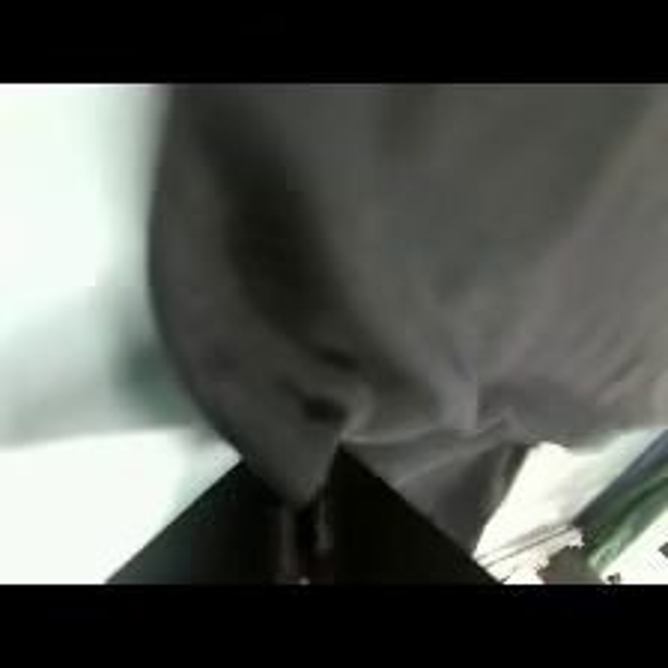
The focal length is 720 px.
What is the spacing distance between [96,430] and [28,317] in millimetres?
38

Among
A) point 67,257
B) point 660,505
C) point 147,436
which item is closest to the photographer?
point 67,257

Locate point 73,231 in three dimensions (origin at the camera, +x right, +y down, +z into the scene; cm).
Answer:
(-3.6, -1.8, 10.9)

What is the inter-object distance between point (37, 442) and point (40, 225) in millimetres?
50

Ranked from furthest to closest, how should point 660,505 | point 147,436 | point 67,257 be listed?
1. point 660,505
2. point 147,436
3. point 67,257

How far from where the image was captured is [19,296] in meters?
0.11

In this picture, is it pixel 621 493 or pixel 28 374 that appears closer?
pixel 28 374

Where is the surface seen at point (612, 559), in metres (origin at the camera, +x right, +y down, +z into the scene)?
(0.280, 0.199, 0.665)

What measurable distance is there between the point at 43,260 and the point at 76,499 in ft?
0.22

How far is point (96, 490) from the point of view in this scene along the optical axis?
160 millimetres

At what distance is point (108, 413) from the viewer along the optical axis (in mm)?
145

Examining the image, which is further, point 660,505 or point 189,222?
point 660,505

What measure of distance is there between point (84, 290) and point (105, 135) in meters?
0.03

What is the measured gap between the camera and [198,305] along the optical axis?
0.14m

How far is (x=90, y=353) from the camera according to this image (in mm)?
130

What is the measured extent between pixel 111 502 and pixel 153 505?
1.5 cm

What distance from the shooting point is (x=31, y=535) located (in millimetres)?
156

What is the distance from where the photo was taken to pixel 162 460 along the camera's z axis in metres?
0.17

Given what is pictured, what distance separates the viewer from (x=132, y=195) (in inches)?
4.44

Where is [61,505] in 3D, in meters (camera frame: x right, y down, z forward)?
(-0.054, 0.035, 0.155)

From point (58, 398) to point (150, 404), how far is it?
0.02 metres

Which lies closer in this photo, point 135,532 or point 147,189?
point 147,189

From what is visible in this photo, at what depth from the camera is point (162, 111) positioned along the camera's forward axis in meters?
0.11
